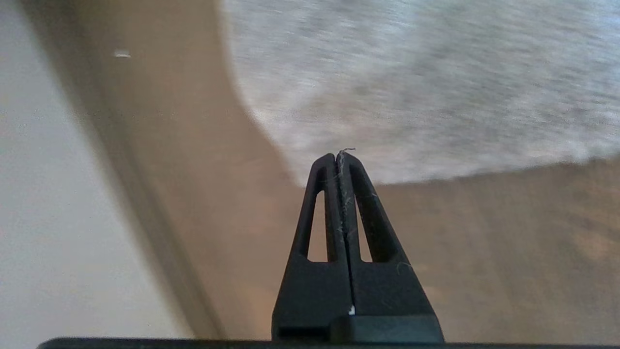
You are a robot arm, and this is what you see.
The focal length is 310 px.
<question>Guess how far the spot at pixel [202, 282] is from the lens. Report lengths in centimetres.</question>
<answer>65.4 centimetres</answer>
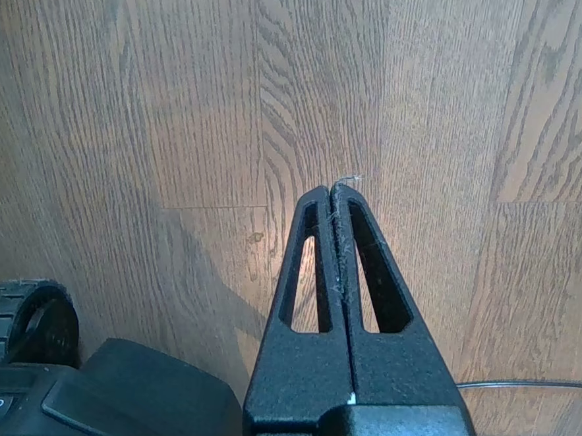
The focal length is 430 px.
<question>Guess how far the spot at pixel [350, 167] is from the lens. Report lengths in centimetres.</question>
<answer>45.8 centimetres</answer>
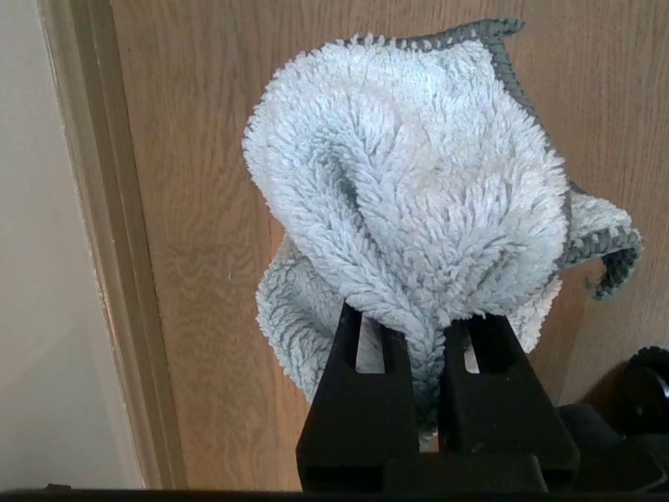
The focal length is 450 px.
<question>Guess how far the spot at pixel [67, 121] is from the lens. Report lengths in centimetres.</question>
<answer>39.5 centimetres</answer>
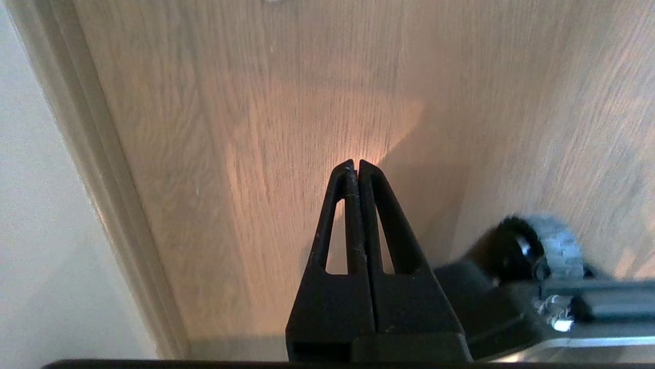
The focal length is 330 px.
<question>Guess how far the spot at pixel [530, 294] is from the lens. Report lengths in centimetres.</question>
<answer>38.4 centimetres</answer>
